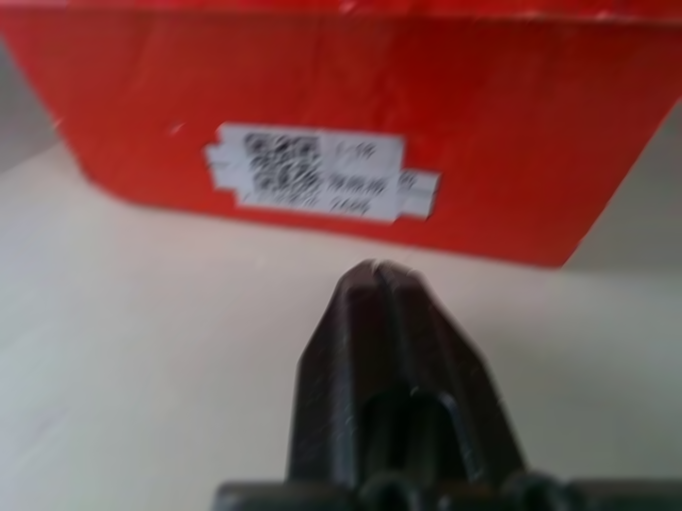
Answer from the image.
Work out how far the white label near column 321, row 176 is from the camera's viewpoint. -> About 125 mm
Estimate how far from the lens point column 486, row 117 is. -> About 97 mm
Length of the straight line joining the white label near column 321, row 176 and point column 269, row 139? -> About 18 mm
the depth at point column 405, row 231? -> About 134 mm
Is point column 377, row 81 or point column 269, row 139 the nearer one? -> Point column 377, row 81
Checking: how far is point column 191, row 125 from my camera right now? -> About 122 mm
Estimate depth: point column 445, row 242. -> About 134 mm
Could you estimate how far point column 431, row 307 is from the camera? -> About 74 mm
